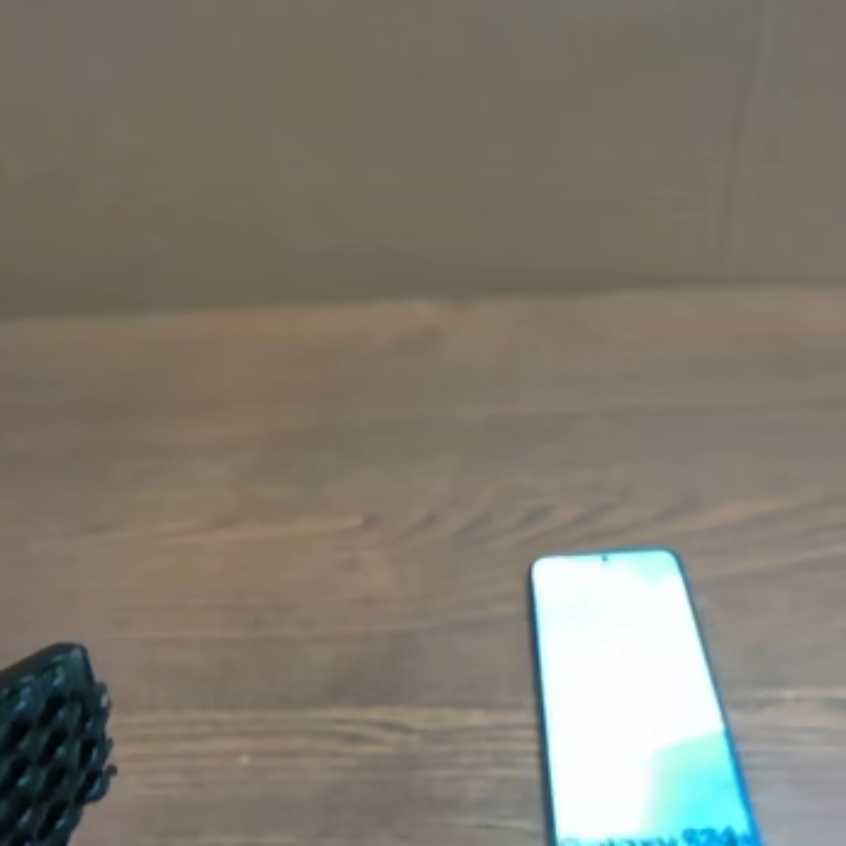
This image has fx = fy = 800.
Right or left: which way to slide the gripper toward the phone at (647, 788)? Right
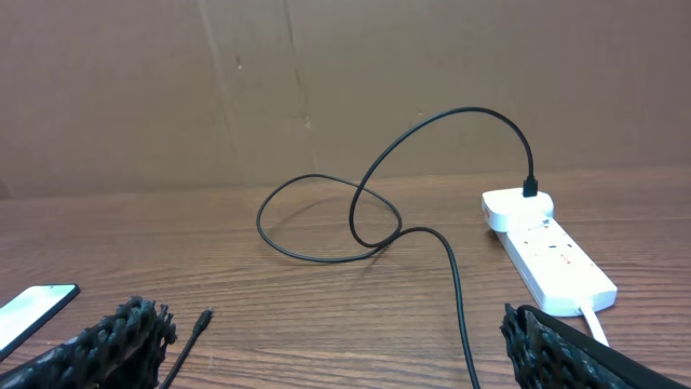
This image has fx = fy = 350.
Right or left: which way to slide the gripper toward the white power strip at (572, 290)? Right
